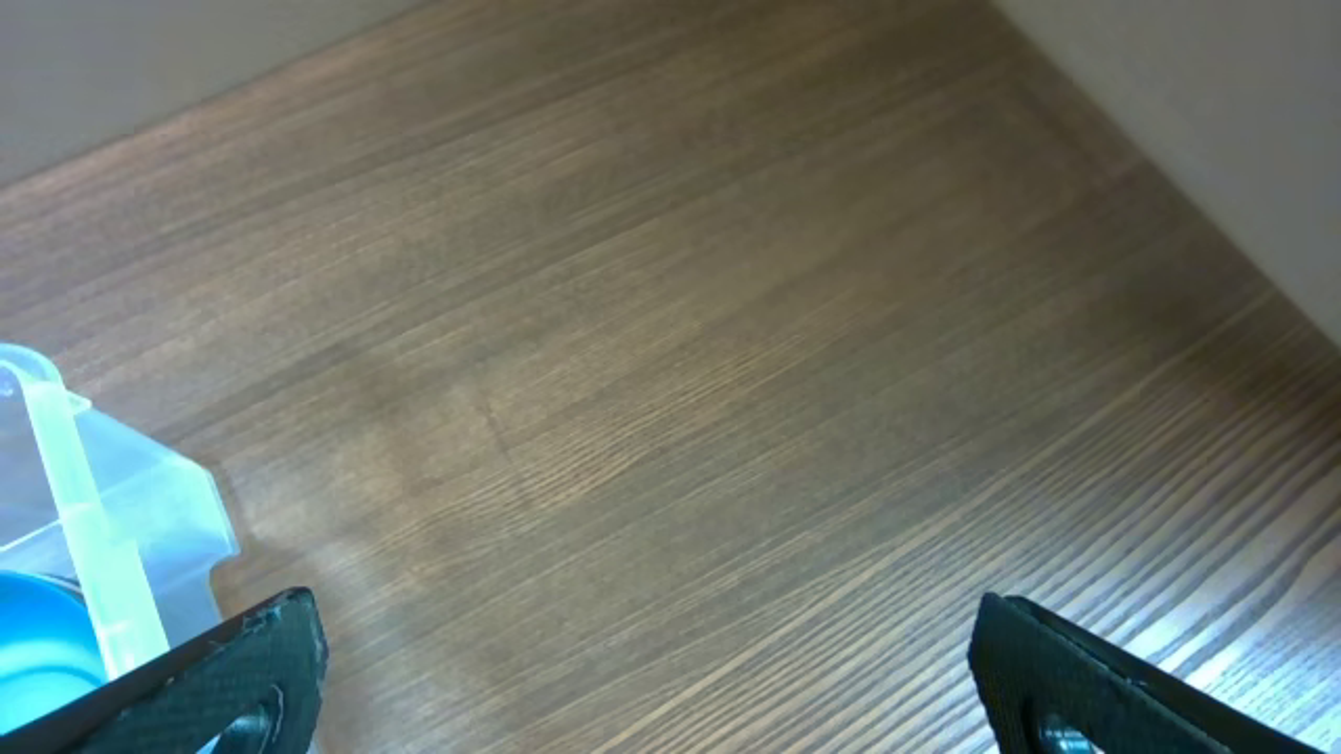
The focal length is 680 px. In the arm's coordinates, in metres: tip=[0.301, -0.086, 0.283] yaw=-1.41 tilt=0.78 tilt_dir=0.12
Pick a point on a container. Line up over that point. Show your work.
Container: at (99, 524)
Going straight down, the gripper lands at: (644, 621)
Gap right in the picture ≈ -0.211 m
Gap up in the picture ≈ 0.032 m
Picture right, in the arm's axes = (cos(yaw), sin(yaw)) = (cos(-1.41), sin(-1.41)) = (0.160, -0.987)
Picture up, in the arm's axes = (-sin(yaw), cos(yaw)) = (0.987, 0.160)
Move = gap right * picture right + gap up * picture up = -0.211 * (0.160, -0.987) + 0.032 * (0.987, 0.160) = (-0.002, 0.213) m
New position = tip + move = (0.301, -0.086) + (-0.002, 0.213) = (0.299, 0.127) m
Distance to move = sqrt((-0.002)^2 + 0.213^2) = 0.213 m
Lined up already (within 0.02 m)? 0.213 >= 0.02, so no
